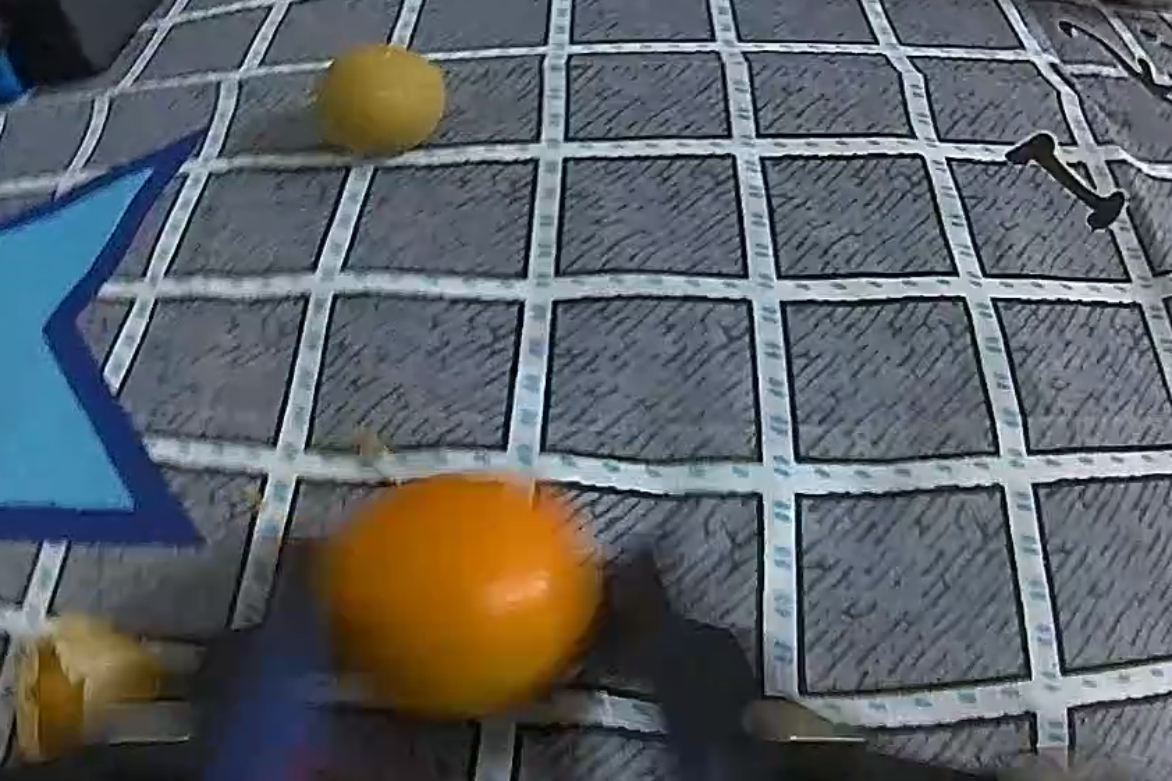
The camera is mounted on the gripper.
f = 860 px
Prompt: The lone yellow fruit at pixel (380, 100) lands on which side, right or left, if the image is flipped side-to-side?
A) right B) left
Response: A

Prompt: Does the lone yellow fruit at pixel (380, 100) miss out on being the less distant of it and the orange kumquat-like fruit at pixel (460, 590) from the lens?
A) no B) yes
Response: B

